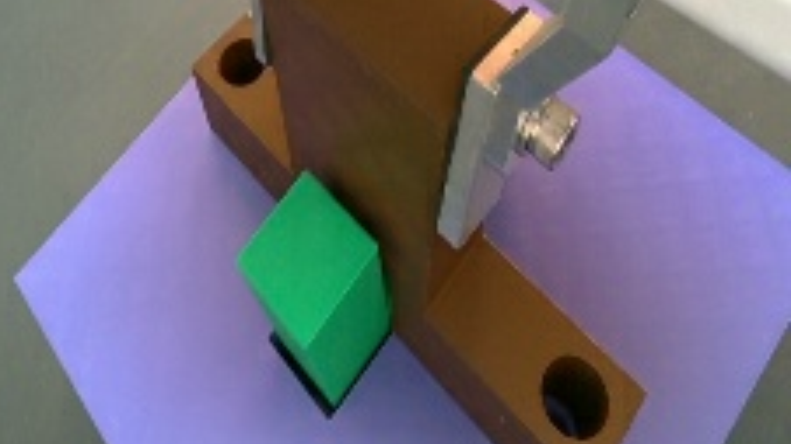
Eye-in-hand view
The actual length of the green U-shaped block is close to 2.2 in.
